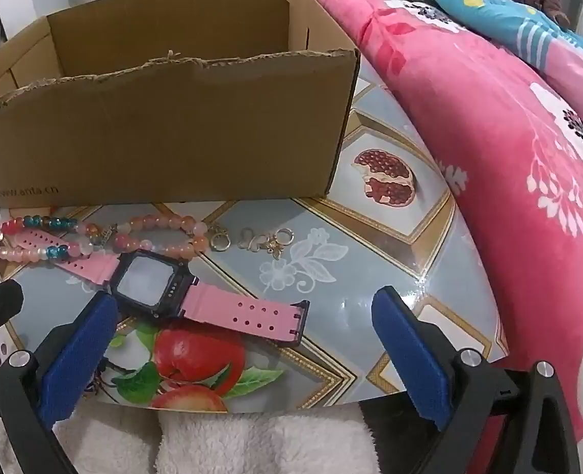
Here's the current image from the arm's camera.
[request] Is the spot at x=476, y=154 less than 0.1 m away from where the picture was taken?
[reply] no
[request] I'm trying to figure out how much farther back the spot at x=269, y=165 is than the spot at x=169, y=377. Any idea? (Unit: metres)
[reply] I'd say 0.042 m.
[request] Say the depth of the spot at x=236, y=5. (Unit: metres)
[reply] Estimated at 0.262 m.
